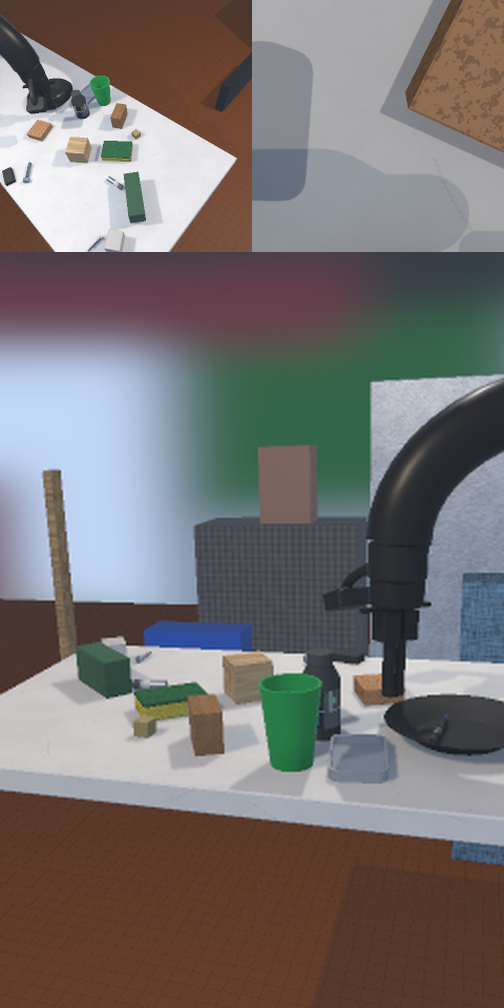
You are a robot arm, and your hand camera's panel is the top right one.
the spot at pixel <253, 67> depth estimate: 128 millimeters
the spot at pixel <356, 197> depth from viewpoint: 140 millimeters
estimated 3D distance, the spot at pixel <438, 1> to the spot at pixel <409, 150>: 46 millimeters
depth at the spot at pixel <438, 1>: 121 millimeters
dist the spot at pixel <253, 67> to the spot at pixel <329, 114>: 27 millimeters
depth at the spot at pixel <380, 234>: 144 millimeters
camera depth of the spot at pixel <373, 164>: 136 millimeters
